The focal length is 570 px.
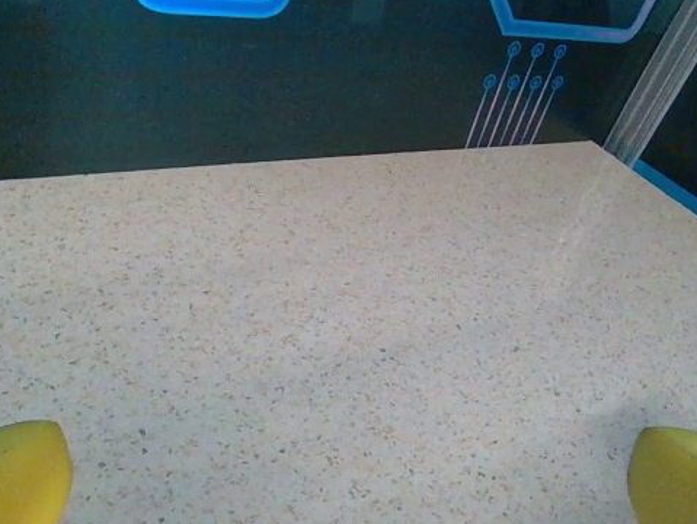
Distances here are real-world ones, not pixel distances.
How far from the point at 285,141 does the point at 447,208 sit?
0.580ft

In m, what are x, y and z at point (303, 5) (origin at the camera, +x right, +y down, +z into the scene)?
(-0.039, -0.223, 0.484)

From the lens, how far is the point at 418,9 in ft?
1.77

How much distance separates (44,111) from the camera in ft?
1.45

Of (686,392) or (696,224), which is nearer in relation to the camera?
(686,392)

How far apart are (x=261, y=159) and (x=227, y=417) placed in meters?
0.30

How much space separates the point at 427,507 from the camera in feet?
1.06

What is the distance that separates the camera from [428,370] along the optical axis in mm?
403

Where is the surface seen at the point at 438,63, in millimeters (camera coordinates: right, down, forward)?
(95, -209, 593)

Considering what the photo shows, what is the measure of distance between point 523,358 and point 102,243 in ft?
1.09

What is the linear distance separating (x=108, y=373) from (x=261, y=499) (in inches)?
4.81

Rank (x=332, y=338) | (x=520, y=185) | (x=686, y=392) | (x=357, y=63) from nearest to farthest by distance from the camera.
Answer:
(x=332, y=338) < (x=686, y=392) < (x=357, y=63) < (x=520, y=185)

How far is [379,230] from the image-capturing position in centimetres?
52.0

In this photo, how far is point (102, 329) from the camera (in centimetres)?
36.7

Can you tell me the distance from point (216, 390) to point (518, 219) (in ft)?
1.23

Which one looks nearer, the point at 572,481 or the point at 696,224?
the point at 572,481

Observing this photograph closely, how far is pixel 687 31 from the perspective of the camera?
2.308 feet

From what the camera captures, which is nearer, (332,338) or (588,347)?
(332,338)

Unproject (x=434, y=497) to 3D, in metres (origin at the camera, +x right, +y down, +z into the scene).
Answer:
(0.049, 0.135, 0.330)

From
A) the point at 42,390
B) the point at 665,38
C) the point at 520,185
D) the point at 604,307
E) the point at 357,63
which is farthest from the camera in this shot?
the point at 665,38

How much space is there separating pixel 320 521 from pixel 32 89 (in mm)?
377

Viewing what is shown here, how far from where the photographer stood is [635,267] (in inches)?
22.38

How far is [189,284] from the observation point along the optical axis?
1.364ft
